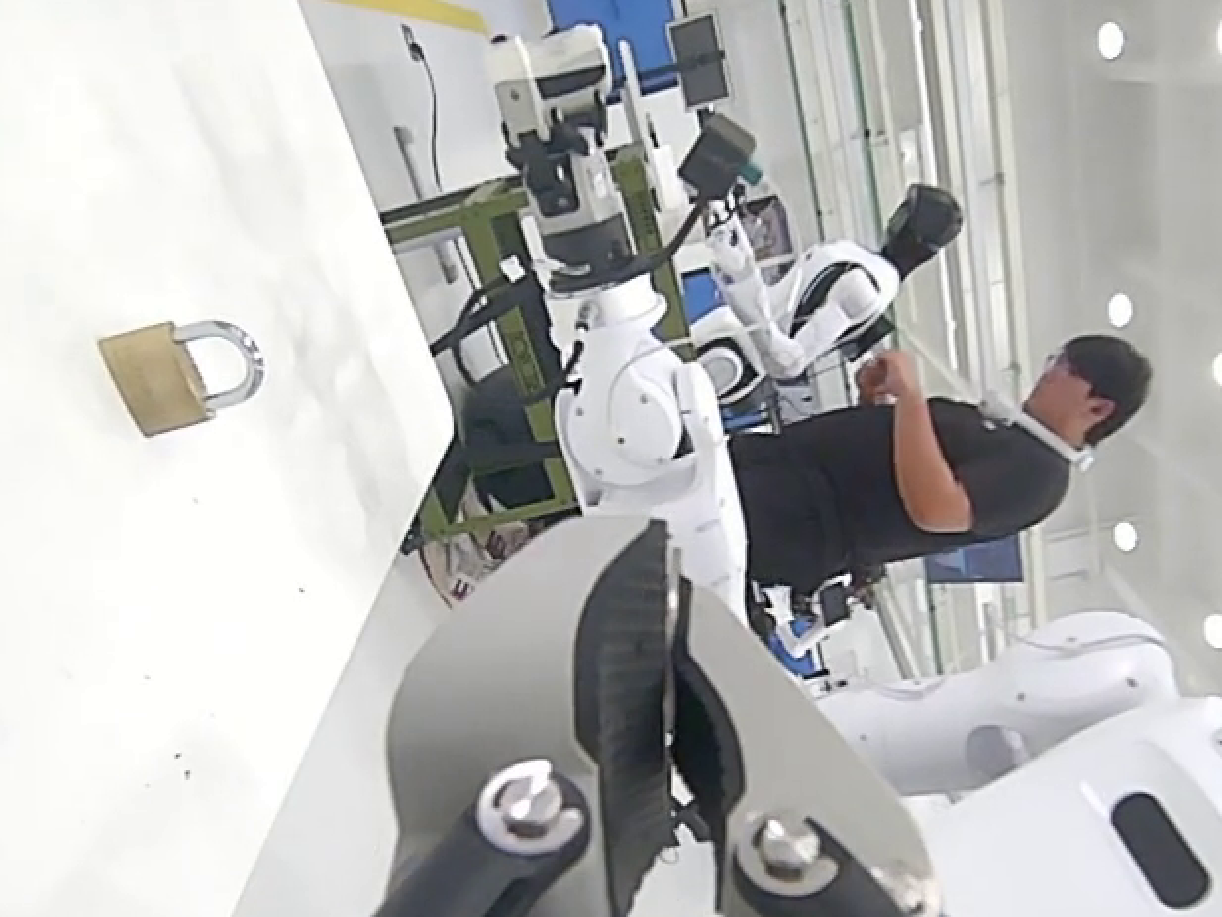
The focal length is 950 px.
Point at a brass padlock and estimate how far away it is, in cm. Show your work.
Location: (149, 361)
Edges: (173, 323), (200, 420)
Size in pixels = sqrt((200 - 173)^2 + (420 - 323)^2) = 101 px
True size ≈ 4.2 cm
Depth = focal length * true size / size in pixels = 950 * 4.2 / 101 = 39.5 cm
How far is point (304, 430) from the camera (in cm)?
57.1
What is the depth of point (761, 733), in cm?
10.3
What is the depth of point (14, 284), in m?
0.355
